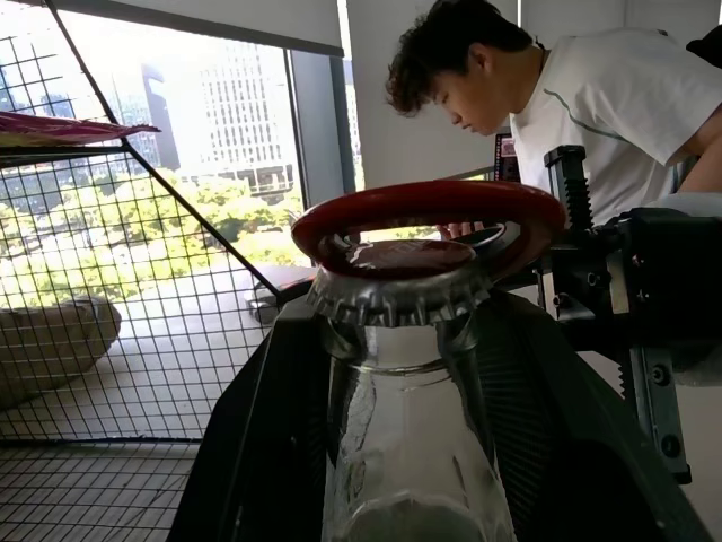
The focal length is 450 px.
Q: distance between the white tee at column 609, row 102 and the spot at column 553, row 330 in cm? Number only.
A: 87.7
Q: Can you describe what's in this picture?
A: A clear glass bottle with a metal cap is held between black gripper jaws with a red ring-shaped tool over its top, while a person in a white shirt looks down in the background near a window.
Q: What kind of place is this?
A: a room with large windows in a city
Q: Is the white tee at column 609, row 102 located more distant from the camera compared to the spot at column 430, row 290?
A: Yes
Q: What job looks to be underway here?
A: opening a capped bottle
